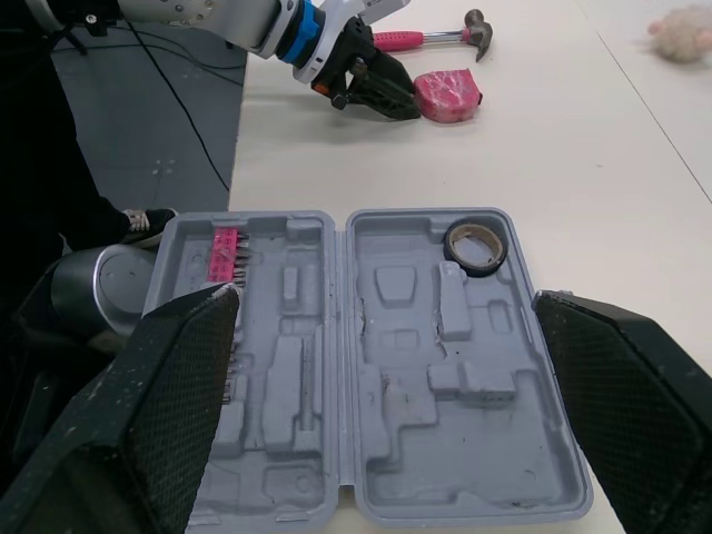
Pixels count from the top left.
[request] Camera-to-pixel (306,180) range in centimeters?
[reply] about 35.9 cm
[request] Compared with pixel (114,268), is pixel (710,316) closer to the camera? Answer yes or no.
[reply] yes
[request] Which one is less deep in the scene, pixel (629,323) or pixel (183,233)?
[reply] pixel (629,323)
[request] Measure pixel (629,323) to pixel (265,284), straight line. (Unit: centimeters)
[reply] about 24.7 cm
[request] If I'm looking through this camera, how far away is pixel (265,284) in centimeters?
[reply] about 29.5 cm
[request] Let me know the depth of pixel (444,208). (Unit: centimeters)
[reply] about 31.4 cm
